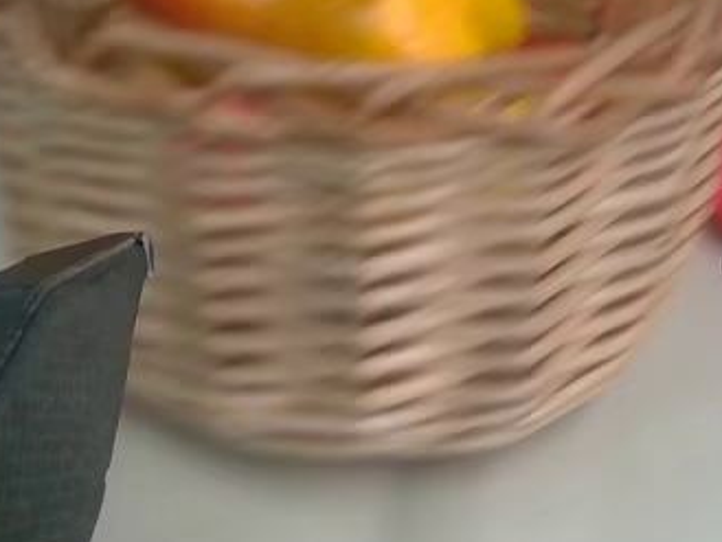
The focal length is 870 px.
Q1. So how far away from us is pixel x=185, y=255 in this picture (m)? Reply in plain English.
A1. Roughly 0.171 metres.

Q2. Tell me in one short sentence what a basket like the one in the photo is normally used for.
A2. It is normally used for holding or carrying things such as fruit.

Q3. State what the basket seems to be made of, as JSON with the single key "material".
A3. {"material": "wicker"}

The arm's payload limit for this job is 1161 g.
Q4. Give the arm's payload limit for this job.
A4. 1161 g

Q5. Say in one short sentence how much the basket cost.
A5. The photo can't show what the basket cost, so I can't tell.

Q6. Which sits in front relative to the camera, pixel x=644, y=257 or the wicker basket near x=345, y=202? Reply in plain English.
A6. The wicker basket near x=345, y=202.

